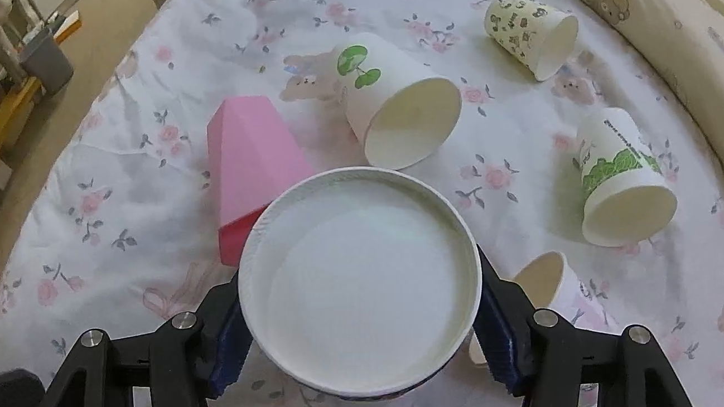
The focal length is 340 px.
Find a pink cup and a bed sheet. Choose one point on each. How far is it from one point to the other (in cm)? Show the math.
Pink cup: at (255, 157), depth ≈ 16.7 cm
Bed sheet: at (116, 247), depth ≈ 19.1 cm
Offset across the image ≈ 13.6 cm
Depth offset = 19.1 − 16.7 = 2.4 cm
Total distance = √(offset across the image² + depth offset²) = √(13.6² + 2.4²) = 13.8 cm
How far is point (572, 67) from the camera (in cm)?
28.3
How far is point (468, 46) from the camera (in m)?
0.297
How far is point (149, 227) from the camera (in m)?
0.202
